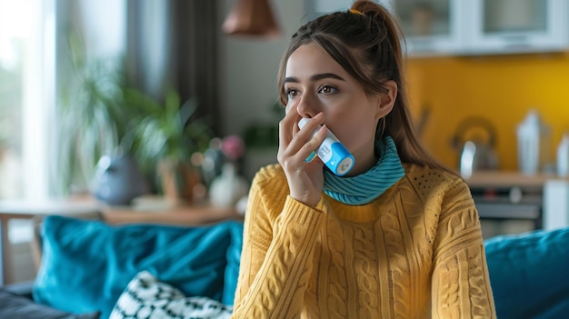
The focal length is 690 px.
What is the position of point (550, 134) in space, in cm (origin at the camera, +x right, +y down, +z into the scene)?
(165, -16, 429)

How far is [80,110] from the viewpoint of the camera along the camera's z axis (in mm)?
3748

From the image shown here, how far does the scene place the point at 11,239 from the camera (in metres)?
3.57

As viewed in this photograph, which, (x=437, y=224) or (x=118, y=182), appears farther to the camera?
(x=118, y=182)

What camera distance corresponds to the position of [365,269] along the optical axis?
1.29 m

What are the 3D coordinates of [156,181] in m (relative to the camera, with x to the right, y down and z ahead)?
(-0.73, 0.13, 3.97)

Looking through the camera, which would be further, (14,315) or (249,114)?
(249,114)

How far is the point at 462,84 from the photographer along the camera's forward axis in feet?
14.8

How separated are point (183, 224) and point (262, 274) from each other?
1.69 meters

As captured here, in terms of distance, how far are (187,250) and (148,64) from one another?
2.68 meters

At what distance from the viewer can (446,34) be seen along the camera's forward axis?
166 inches

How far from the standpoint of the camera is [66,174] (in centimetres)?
376

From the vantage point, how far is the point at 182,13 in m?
4.41

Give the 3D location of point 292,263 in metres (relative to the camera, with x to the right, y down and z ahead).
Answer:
(0.01, 0.18, 1.23)

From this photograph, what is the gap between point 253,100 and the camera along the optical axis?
5066mm

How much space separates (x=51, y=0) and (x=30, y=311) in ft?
8.31

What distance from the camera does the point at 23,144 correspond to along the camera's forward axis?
3752 mm

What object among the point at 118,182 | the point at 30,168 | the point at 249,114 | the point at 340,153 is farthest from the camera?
the point at 249,114

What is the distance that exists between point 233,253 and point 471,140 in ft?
10.2

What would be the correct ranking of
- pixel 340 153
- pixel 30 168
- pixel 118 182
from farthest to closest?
pixel 30 168 > pixel 118 182 > pixel 340 153

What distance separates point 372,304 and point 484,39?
320 centimetres

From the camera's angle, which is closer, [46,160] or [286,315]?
[286,315]

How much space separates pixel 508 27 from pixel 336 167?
3326mm
